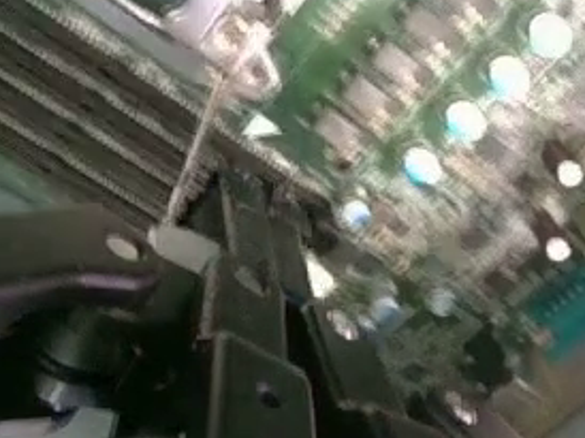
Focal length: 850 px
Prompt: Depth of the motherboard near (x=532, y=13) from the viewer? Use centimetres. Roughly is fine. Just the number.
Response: 20

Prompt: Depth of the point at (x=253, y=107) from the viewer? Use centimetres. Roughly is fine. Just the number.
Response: 21

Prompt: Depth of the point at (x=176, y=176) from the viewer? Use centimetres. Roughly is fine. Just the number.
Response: 22

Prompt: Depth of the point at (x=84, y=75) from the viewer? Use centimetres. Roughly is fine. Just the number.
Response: 20

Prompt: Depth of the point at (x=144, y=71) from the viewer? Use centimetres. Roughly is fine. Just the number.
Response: 20

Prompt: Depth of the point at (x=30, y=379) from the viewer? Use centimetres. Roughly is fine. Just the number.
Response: 10

